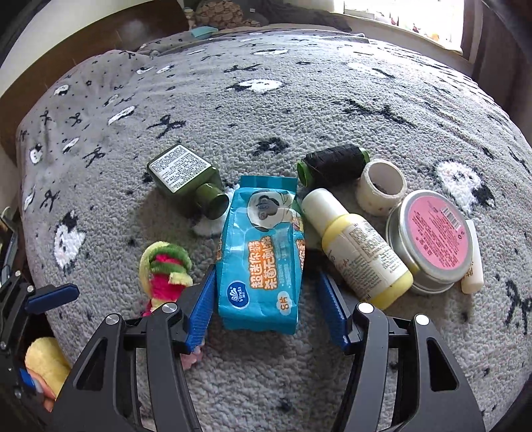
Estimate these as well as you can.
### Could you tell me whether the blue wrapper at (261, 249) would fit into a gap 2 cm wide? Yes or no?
no

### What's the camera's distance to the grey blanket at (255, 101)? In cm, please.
23.6 cm

